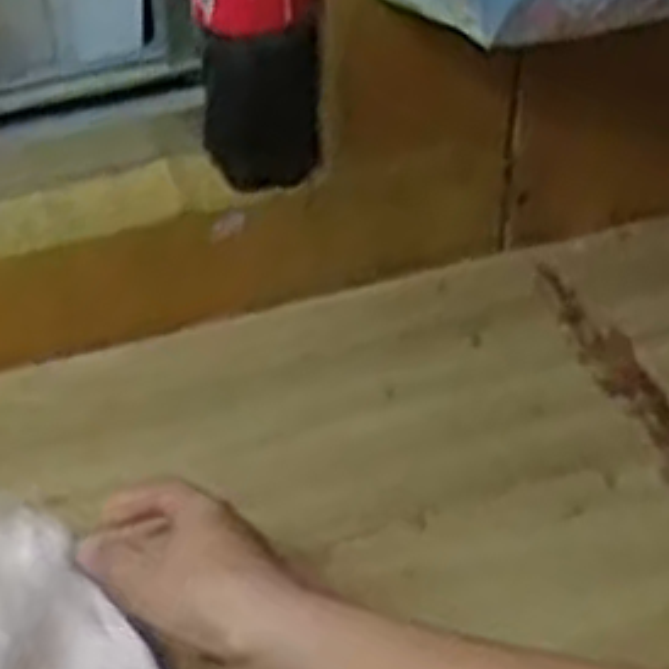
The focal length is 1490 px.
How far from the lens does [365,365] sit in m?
0.75

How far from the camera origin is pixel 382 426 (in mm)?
726

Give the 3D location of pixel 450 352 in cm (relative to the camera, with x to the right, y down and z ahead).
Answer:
(5.8, 1.0, 76.4)

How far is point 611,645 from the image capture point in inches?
24.22

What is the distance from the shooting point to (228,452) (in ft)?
2.32

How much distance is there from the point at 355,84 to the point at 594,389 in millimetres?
192

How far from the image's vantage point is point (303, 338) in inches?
29.84

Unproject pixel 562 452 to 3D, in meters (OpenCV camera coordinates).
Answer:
(0.106, 0.056, 0.705)

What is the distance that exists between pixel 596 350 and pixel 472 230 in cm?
9.7

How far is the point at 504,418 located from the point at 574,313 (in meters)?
0.09

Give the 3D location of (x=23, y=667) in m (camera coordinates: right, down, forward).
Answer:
(-0.116, 0.124, 0.543)

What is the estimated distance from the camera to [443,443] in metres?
0.72

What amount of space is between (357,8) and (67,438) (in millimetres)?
246

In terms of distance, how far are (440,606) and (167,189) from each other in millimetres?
260

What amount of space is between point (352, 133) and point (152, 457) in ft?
0.67

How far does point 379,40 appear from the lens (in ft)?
2.42

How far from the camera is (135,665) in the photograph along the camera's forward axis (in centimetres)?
55.5

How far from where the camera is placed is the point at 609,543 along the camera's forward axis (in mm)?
646
